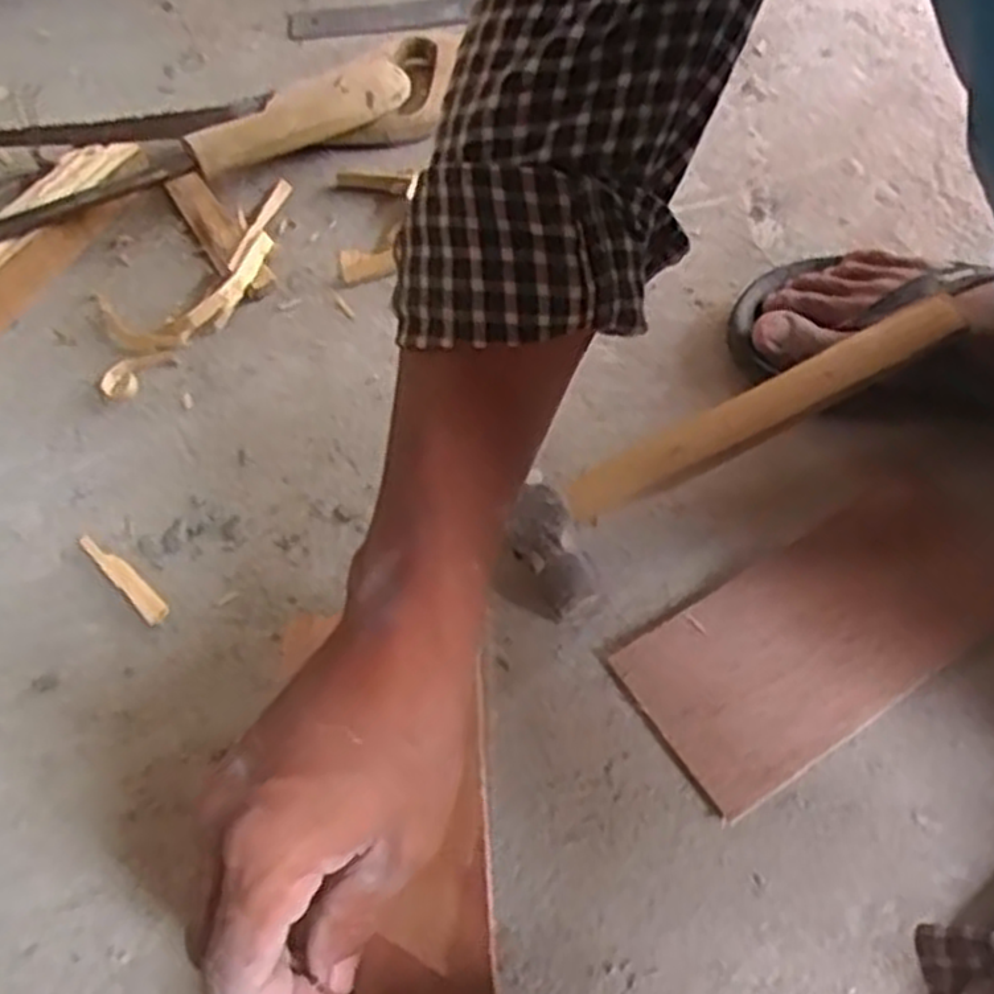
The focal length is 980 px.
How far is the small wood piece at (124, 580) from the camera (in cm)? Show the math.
Endpoints: (83, 535), (161, 624)
True span ≈ 5.9 cm
Span in pixels = sqrt((161 - 83)^2 + (624 - 535)^2) = 118 px
Distance = focal length * true span / span in pixels = 980 * 5.9 / 118 = 49.0 cm
